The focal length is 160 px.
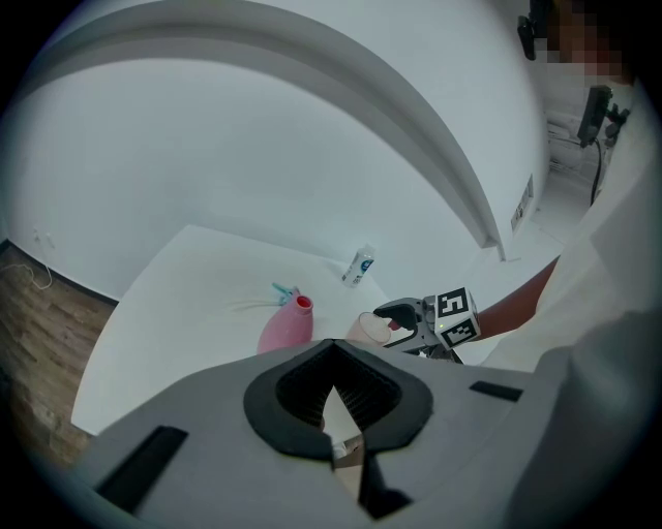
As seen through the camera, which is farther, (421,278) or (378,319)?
(421,278)

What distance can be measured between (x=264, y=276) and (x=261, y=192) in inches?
12.08

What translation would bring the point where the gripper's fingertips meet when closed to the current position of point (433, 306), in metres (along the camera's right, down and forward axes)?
(0.181, 0.024, 0.146)

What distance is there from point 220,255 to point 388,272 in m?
0.86

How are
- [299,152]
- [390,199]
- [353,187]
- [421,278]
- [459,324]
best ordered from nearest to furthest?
[459,324] < [299,152] < [353,187] < [390,199] < [421,278]

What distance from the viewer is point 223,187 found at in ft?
1.47

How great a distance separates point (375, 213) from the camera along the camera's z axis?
0.68 meters

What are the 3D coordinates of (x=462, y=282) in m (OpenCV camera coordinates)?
(1.471, 0.198, 1.452)

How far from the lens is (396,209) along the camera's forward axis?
0.70 metres

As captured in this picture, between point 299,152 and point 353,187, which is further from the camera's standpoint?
point 353,187

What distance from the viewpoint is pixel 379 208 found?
26.45 inches

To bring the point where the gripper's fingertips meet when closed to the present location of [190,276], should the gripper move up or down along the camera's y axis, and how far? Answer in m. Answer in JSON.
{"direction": "up", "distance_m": 0.027}

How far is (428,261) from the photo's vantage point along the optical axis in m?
1.01

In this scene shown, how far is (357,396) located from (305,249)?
0.63 metres

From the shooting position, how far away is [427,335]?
237mm

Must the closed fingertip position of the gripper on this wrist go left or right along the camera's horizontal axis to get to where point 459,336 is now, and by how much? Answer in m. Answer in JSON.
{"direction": "right", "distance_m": 0.201}

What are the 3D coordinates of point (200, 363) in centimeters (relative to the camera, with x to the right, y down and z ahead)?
(-20.4, 15.3, 17.5)

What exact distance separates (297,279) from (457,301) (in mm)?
409

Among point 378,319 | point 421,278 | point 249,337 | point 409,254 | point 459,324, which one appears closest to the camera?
point 459,324

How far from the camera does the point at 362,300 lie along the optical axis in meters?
0.55

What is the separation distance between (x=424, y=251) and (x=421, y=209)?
0.32 m

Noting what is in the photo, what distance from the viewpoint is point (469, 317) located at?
181 millimetres

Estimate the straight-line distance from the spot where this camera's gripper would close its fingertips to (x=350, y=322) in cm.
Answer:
33.3

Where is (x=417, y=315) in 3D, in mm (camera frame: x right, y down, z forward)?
(173, 103, 286)

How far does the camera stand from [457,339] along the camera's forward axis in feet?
0.67

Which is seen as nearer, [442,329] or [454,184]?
[442,329]

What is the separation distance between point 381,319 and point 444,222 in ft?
2.92
